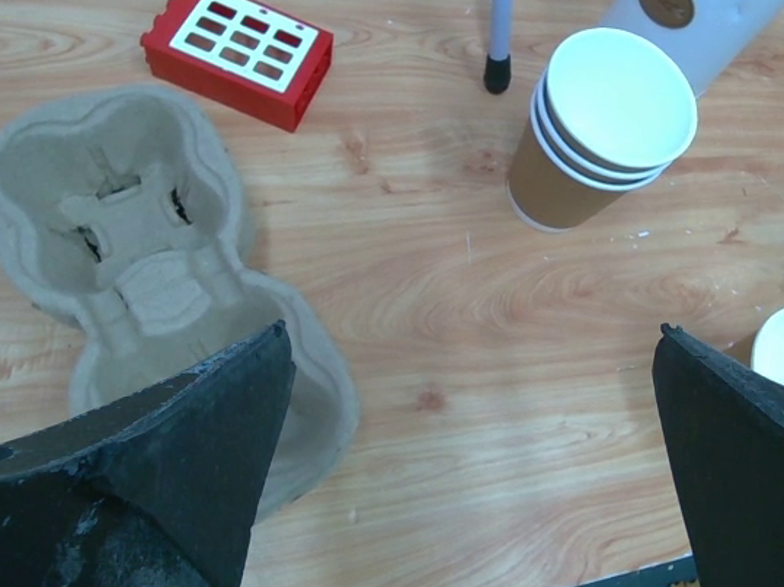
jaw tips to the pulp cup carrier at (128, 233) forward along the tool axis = 13.7 cm
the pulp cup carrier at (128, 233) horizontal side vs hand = left
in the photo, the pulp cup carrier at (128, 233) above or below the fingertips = above
